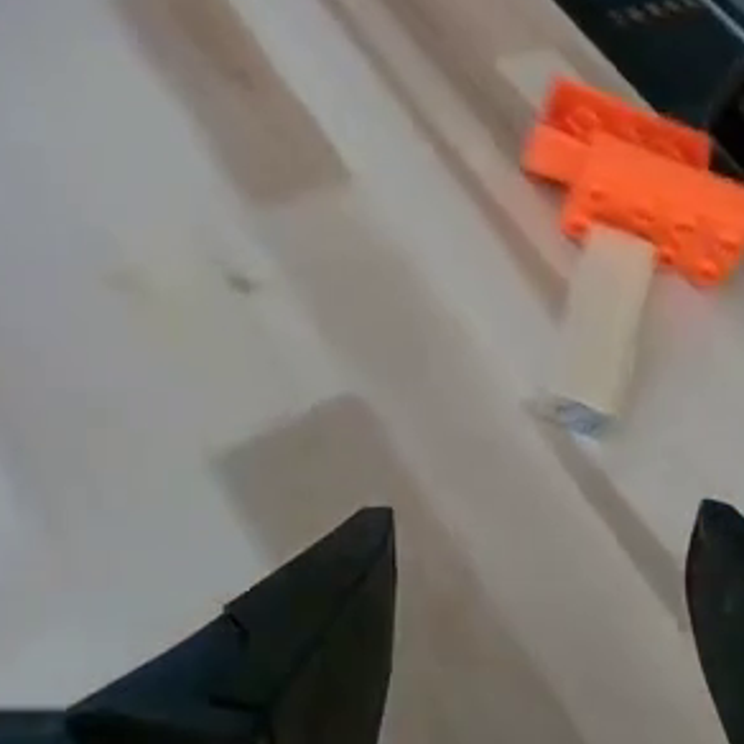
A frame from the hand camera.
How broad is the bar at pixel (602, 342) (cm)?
2.5
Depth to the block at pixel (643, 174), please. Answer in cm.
28.5
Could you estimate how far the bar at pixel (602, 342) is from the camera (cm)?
26.9
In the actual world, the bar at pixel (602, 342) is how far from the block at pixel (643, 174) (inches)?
2.5
